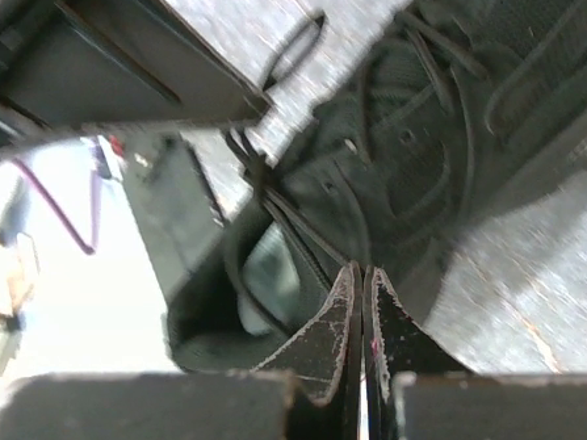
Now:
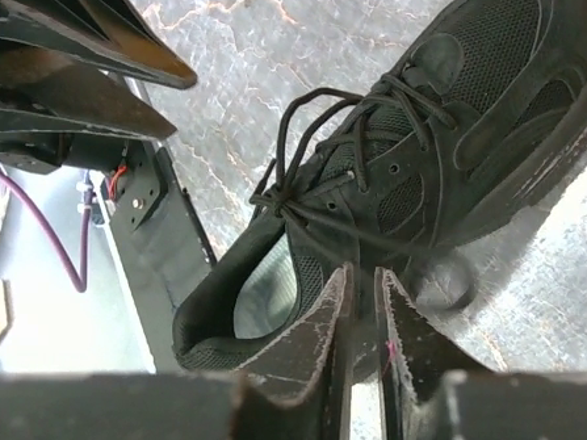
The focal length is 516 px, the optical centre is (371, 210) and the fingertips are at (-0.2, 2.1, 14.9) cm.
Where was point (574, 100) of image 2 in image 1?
out of view
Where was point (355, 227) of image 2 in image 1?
[360, 210]
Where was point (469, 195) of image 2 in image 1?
[507, 163]
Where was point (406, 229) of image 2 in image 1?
[425, 208]
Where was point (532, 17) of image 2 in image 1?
out of view
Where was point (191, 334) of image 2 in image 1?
[184, 329]
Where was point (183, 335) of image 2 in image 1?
[176, 331]
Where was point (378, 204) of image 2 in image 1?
[388, 181]
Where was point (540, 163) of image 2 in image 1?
out of view
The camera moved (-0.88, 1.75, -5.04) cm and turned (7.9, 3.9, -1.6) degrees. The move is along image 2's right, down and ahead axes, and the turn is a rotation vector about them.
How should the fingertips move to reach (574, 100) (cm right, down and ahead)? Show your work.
In image 1: out of view, so can't triangulate
Estimated depth ≈ 23.2 cm
Right of the camera = (x - centre x) × depth / focal length = (574 - 371) × 23.2 / 516 = 9.1 cm
Down from the camera = (y - centre y) × depth / focal length = (100 - 210) × 23.2 / 516 = -4.9 cm
Offset = (right, down, depth) - fingertips = (9.1, -4.9, 23.2) - (-0.2, 2.1, 14.9) = (9.3, -7.0, 8.3) cm
Would closing now pinch that exact spot? no
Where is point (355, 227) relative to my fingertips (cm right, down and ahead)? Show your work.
In image 1: (360, 210)
Lens distortion: small
Corrected for the turn = (360, 210) rotated by (-7.9, -3.9, 1.6) degrees = (323, 281)
Shift in y = 281 - 227 = 54 px
Pixels from centre = 281 - 210 = 71 px
Depth = (focal length × move down - pixels from centre × move ahead) / shift = (516 × 1.75 - 71 × (-5.04)) / 54 = (903 - (-357.84)) / 54 = 1260.84 / 54 = 23.3 cm
Right of the camera = (x - centre x) × depth / focal length = (355 - 371) × 23.3 / 516 = -0.7 cm
Down from the camera = (y - centre y) × depth / focal length = (227 - 210) × 23.3 / 516 = 0.8 cm
Offset = (right, down, depth) - fingertips = (-0.7, 0.8, 23.3) - (-0.2, 2.1, 14.9) = (-0.5, -1.3, 8.4) cm
Would closing now pinch that exact spot? no
